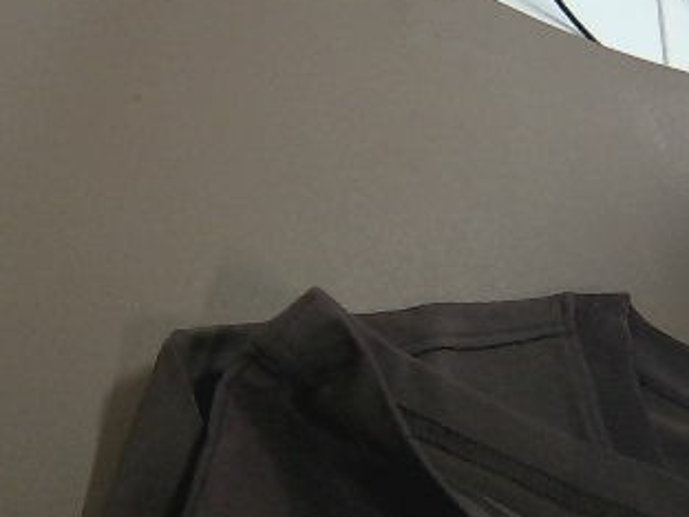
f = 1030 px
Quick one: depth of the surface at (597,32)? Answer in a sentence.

Along the camera's viewing axis, the surface at (597,32) is 0.614 metres out.

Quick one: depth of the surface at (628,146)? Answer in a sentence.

Along the camera's viewing axis, the surface at (628,146) is 0.383 metres out.

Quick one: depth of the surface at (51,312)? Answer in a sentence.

Along the camera's viewing axis, the surface at (51,312) is 0.251 metres out.

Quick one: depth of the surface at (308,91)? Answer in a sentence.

Along the camera's viewing axis, the surface at (308,91) is 0.331 metres out.

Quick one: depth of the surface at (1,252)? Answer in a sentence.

Along the camera's viewing axis, the surface at (1,252) is 0.254 metres out.

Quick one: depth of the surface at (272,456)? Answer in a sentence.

Along the camera's viewing axis, the surface at (272,456) is 0.255 metres out.

